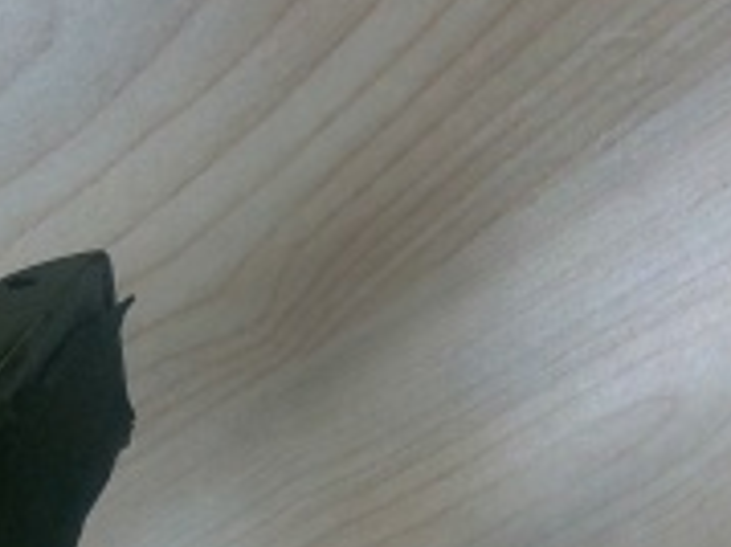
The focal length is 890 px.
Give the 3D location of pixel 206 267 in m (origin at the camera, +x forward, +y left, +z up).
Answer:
(0.166, 0.029, 0.001)

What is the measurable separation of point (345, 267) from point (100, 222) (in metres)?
0.046

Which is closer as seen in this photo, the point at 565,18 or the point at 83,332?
the point at 83,332

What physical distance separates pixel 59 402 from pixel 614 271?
0.111 meters

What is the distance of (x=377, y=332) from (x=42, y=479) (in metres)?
0.090

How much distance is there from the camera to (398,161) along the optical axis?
164 millimetres

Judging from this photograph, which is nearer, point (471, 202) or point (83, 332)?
point (83, 332)

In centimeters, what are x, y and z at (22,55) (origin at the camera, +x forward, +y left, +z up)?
(16.2, 6.1, 3.9)

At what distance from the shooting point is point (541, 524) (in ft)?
0.561

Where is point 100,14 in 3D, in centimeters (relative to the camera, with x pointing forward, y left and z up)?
(16.1, 4.7, 4.6)

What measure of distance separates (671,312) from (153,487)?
0.343 feet

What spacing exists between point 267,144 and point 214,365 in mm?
42

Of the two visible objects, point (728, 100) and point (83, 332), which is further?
point (728, 100)

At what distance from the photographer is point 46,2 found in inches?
6.34

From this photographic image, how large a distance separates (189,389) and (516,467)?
2.53 inches

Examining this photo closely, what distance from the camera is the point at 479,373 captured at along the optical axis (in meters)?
0.168

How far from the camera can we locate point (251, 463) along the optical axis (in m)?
0.169

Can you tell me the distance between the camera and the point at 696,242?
166 mm

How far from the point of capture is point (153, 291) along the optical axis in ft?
0.544

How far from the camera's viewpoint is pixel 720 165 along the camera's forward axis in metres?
0.165

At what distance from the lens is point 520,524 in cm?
17.1
